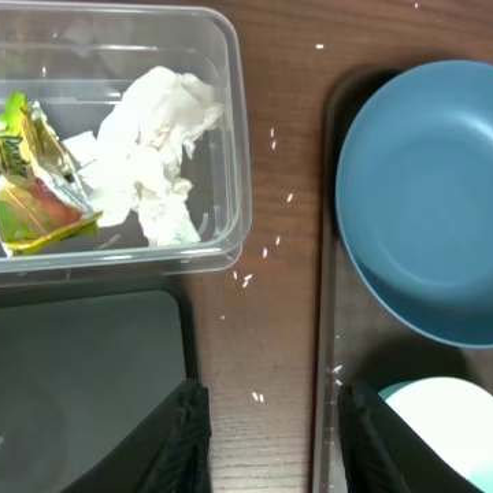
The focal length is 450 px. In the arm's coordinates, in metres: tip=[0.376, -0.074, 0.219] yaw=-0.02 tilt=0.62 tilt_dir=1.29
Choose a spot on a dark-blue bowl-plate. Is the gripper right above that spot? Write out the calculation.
Dark-blue bowl-plate: at (470, 210)
Going straight down, the gripper lands at: (212, 338)
Error right in the picture ≈ 0.200 m
Error up in the picture ≈ 0.100 m
Picture right, in the arm's axes = (cos(yaw), sin(yaw)) = (cos(-0.02), sin(-0.02)) = (1.000, -0.020)
Picture up, in the arm's axes = (-sin(yaw), cos(yaw)) = (0.020, 1.000)
Move = error right * picture right + error up * picture up = 0.200 * (1.000, -0.020) + 0.100 * (0.020, 1.000) = (0.202, 0.096) m
New position = tip + move = (0.376, -0.074) + (0.202, 0.096) = (0.578, 0.022) m
Distance to move = sqrt(0.202^2 + 0.096^2) = 0.224 m
Lined up (within 0.02 m)? 0.224 >= 0.02, so no
